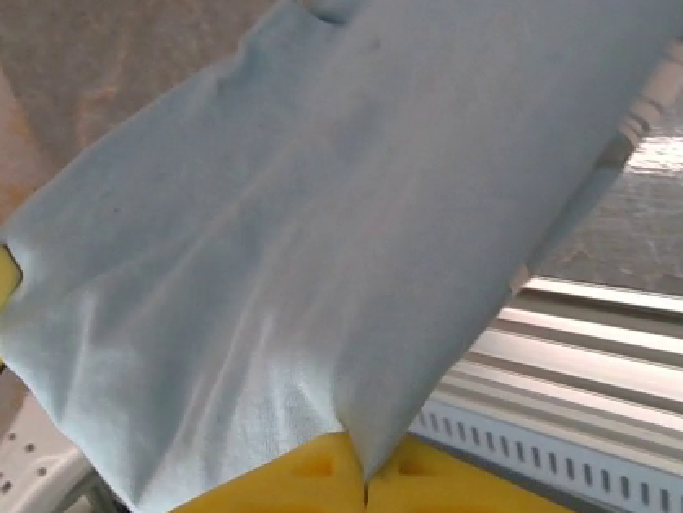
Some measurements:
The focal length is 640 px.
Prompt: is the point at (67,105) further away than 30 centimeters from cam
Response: Yes.

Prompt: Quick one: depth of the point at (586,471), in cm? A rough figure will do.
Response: Maybe 38 centimeters.

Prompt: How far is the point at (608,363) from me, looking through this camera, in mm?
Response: Looks like 331 millimeters.

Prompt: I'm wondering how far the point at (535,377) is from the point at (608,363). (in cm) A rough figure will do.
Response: Around 5 centimeters.

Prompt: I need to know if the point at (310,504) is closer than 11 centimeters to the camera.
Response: Yes.

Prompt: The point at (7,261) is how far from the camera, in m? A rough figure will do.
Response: The depth is 0.22 meters.

